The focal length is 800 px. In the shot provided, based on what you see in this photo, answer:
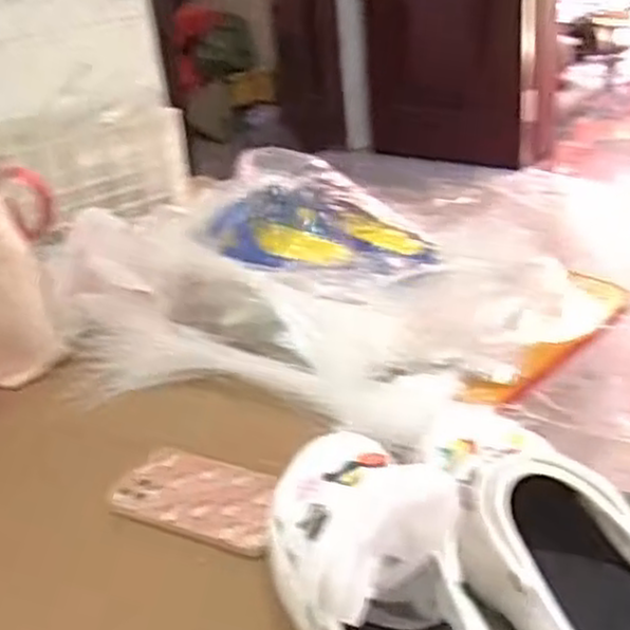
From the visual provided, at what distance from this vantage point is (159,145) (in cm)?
237.6

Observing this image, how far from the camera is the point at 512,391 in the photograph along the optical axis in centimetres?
78.7

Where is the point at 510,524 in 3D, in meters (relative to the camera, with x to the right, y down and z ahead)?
(0.119, 0.128, 0.492)

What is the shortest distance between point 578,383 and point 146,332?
1.23 metres

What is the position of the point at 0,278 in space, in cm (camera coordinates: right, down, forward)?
(-31.7, -3.7, 81.5)

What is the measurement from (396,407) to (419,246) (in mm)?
259

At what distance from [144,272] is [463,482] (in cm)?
46.8

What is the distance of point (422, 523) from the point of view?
1.548ft

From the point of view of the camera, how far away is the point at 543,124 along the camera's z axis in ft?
9.09

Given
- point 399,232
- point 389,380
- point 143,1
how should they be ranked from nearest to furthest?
point 389,380, point 399,232, point 143,1

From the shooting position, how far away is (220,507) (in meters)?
0.66

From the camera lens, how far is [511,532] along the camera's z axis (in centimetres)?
49.0

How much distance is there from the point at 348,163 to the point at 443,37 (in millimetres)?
540

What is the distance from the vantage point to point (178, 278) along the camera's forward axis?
867 mm

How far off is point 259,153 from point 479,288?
0.33m

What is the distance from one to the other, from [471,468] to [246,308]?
386 millimetres

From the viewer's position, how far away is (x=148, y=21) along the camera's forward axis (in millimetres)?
2620

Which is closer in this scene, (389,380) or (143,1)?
(389,380)

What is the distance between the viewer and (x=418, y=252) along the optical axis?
944 mm

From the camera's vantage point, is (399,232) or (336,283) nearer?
(336,283)

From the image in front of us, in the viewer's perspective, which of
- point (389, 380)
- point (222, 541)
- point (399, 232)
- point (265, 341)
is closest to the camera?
point (222, 541)

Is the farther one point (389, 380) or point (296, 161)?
point (296, 161)

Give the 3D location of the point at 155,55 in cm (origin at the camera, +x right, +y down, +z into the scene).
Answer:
(-53.0, -86.4, 266.0)
